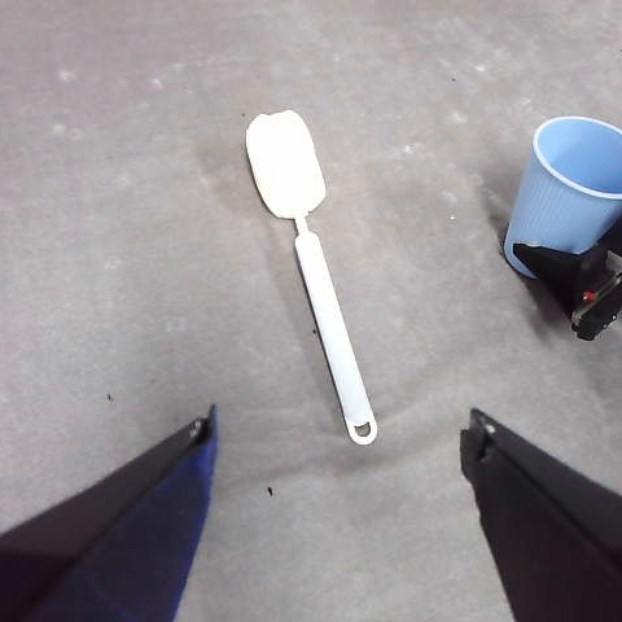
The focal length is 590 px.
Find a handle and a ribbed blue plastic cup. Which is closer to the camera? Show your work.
Handle: pixel (342, 363), depth ~ 40.6 cm
Ribbed blue plastic cup: pixel (587, 169), depth ~ 44.7 cm
Comparison: 40.6 < 44.7
Answer: handle
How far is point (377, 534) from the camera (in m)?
0.361
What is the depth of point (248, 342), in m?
0.425
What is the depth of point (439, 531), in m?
0.366
